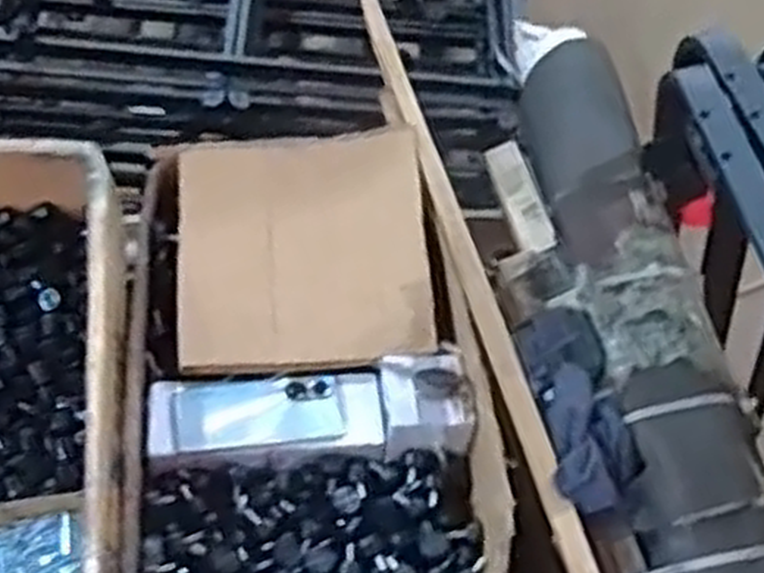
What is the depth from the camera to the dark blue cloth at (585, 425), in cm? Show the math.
Edge pixels: (546, 307), (614, 514)
Real size across the view: about 19.5 cm
Size in the image = sqrt((614 - 546)^2 + (514 - 307)^2) = 218 px
Focal length: about 1050 px
Depth = focal length * real size / size in the image = 1050 * 19.5 / 218 = 93.9 cm
